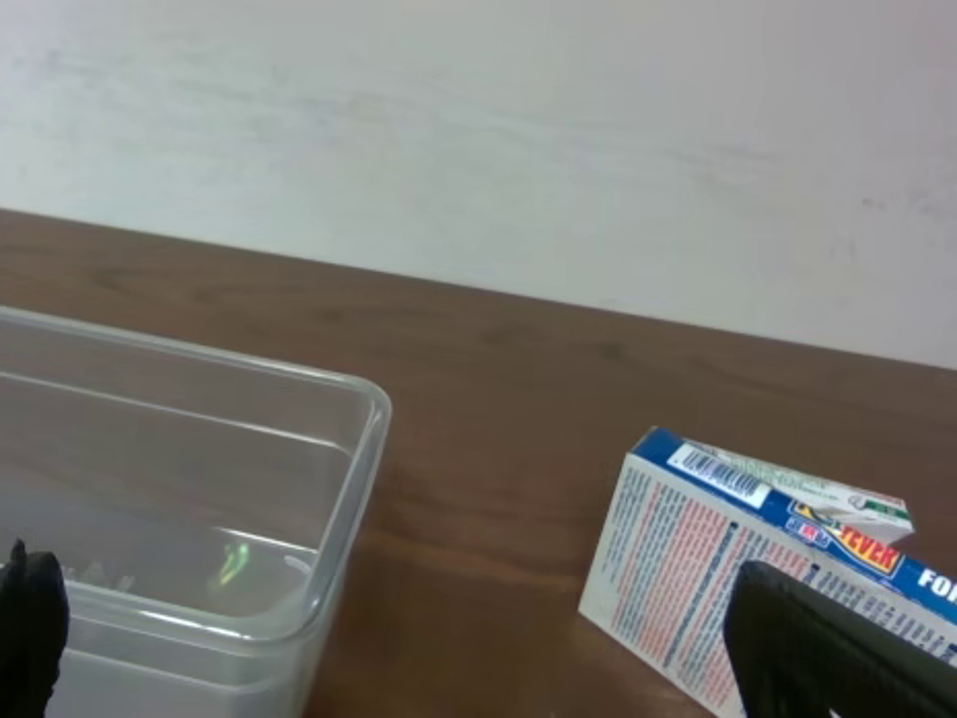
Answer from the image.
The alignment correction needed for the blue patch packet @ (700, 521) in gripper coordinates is 11.0 cm to the right and 8.0 cm down.
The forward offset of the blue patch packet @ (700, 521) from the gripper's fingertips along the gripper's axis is 12.6 cm.
